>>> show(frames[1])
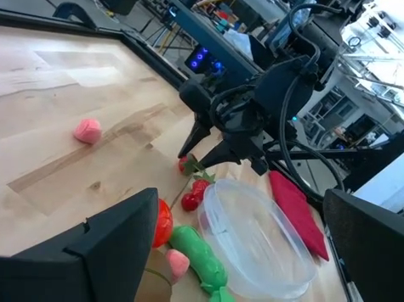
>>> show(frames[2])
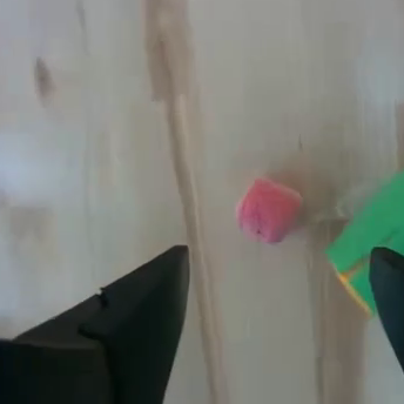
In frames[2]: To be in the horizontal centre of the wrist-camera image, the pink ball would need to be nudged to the left.
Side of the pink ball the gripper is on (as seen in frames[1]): right
